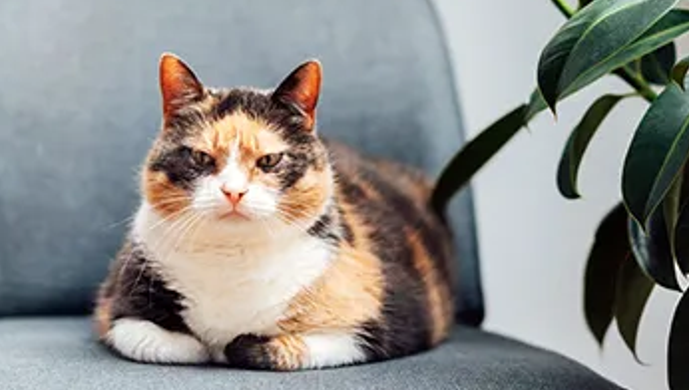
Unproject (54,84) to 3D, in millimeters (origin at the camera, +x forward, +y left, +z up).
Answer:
(1773, 354, 135)

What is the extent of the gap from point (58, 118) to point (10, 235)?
0.15 m

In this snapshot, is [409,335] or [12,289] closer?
[409,335]

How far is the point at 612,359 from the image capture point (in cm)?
226

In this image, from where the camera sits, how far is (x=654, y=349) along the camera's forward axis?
225 cm

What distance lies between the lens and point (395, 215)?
1.63 metres

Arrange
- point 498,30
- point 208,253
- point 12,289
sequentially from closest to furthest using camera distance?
point 208,253 → point 12,289 → point 498,30

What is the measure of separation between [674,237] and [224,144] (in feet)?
1.39

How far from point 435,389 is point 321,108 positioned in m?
0.66

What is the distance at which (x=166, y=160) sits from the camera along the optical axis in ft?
4.58

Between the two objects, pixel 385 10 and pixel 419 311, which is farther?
pixel 385 10

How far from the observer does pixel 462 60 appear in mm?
2226

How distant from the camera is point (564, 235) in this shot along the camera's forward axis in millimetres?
2272

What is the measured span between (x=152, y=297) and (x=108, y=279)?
5.3 inches

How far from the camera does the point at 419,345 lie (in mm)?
1463

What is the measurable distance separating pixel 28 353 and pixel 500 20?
1074 millimetres

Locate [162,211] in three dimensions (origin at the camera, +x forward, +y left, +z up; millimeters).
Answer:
(1415, 178, -16)

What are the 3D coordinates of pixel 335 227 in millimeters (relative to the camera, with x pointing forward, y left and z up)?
(1455, 9, -33)

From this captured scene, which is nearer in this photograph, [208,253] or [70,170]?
[208,253]

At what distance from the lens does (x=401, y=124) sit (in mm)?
1872

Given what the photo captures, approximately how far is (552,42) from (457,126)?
0.71 meters

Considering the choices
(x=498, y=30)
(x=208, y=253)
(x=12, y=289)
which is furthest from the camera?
(x=498, y=30)

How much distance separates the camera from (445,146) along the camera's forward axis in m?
1.88
